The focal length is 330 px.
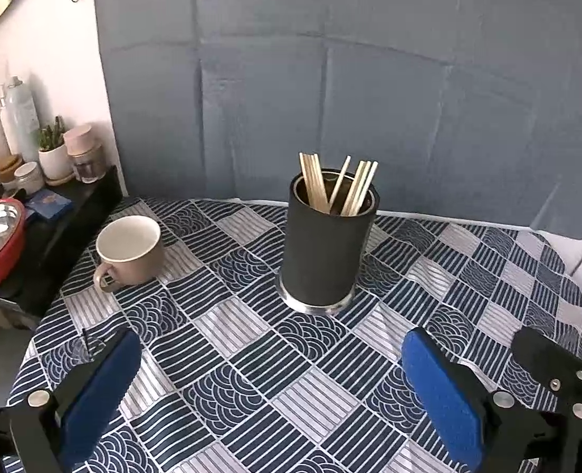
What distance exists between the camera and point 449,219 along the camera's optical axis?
63.1 cm

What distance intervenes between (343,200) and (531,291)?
17.04 inches

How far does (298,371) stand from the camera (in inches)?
14.53

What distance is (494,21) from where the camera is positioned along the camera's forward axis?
1.198 ft

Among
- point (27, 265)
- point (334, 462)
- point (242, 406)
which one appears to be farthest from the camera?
point (27, 265)

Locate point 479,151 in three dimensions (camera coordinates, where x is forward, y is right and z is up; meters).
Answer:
(0.522, 0.357, 0.159)

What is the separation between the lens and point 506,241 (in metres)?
0.599

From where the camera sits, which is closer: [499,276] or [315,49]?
[315,49]

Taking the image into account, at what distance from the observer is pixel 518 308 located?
1.522 ft

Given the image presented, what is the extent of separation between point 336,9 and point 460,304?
49.0cm

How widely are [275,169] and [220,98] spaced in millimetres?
160

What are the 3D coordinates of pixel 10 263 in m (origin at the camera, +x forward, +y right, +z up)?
(0.326, -0.389, -0.037)

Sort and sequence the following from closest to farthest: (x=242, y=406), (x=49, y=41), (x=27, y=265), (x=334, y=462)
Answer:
(x=334, y=462)
(x=242, y=406)
(x=27, y=265)
(x=49, y=41)

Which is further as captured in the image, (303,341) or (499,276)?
(499,276)

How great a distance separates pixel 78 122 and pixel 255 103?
0.354m

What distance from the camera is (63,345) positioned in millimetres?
343

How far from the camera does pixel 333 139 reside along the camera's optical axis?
0.529 m

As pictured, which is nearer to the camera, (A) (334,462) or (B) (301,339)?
(A) (334,462)

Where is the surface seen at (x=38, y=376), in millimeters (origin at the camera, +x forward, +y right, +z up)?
(298, -326, -183)

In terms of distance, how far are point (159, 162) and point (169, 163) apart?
0.021 m

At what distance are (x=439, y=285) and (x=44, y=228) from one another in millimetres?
658

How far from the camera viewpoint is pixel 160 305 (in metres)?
0.420

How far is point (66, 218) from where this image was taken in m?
0.443
